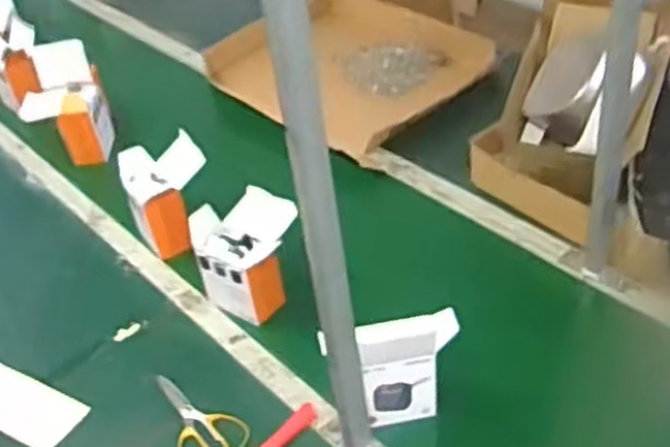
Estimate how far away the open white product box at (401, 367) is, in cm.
98.5
